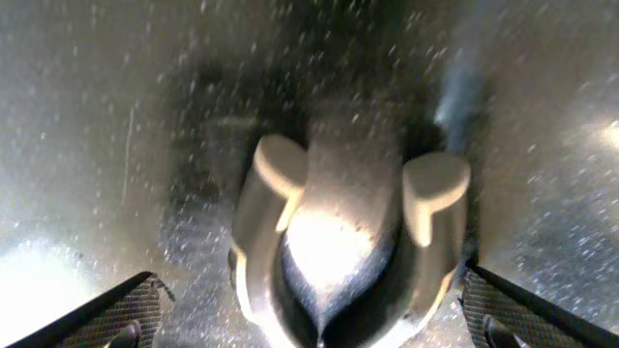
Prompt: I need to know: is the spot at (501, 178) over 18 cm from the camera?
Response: no

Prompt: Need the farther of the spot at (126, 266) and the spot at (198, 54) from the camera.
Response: the spot at (126, 266)

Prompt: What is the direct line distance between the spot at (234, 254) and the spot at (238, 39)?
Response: 5 cm

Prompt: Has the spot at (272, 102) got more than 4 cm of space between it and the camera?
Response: yes

